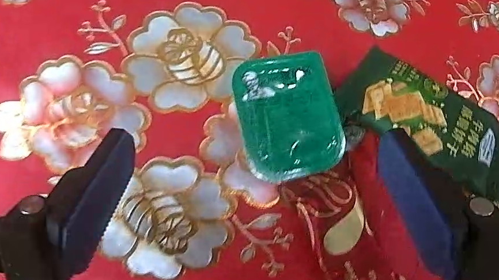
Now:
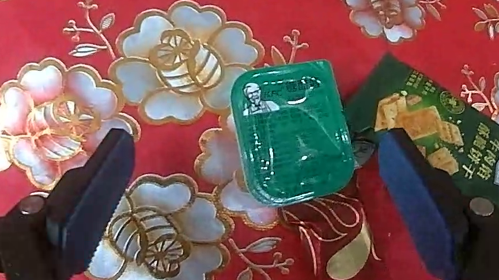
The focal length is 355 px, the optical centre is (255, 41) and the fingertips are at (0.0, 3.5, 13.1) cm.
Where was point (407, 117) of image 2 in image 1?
[392, 100]
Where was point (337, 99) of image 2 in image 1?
[328, 86]
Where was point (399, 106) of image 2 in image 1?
[384, 91]
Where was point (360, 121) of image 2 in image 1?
[349, 106]
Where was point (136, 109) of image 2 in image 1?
[147, 99]
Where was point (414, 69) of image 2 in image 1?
[399, 60]
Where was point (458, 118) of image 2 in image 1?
[441, 101]
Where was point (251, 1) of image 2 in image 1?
[248, 2]
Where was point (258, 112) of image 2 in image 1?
[256, 97]
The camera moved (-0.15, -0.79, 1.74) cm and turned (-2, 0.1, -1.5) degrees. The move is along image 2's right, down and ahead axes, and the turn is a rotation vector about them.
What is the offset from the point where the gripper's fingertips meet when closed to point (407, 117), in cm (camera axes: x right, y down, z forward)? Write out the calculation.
In image 1: (392, 100)
Lens distortion: large, but it mostly cancels out here
With the camera's turn undone = (392, 100) rotated by (2, -0.1, 1.5) degrees = (389, 91)
Parallax in y = 91 - 117 = -26 px
Pixels from centre = 91 - 41 = 50 px
Depth = (focal length * move down - pixels from centre * move ahead) / parallax = (355 * (-0.79) - 50 * 1.74) / (-26) = (-280.45 - 87) / (-26) = -367.45 / (-26) = 14.1 cm
Right of the camera ≈ 6.6 cm
Down from the camera ≈ 3.3 cm
Offset = (right, down, depth) - fingertips = (6.6, 3.3, 14.1) - (0.0, 3.5, 13.1) = (6.6, -0.2, 1.0) cm
Between the fingers? no
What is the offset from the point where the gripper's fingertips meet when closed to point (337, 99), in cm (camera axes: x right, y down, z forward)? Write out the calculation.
In image 1: (328, 86)
Lens distortion: small
With the camera's turn undone = (328, 86) rotated by (2, -0.1, 1.5) degrees = (326, 75)
Parallax in y = 75 - 99 = -24 px
Pixels from centre = 75 - 41 = 34 px
Depth = (focal length * move down - pixels from centre * move ahead) / parallax = (355 * (-0.79) - 34 * 1.74) / (-24) = (-280.45 - 59.16) / (-24) = -339.61 / (-24) = 14.2 cm
Right of the camera ≈ 3.4 cm
Down from the camera ≈ 2.4 cm
Offset = (right, down, depth) - fingertips = (3.4, 2.4, 14.2) - (0.0, 3.5, 13.1) = (3.4, -1.1, 1.1) cm
Between the fingers? maybe
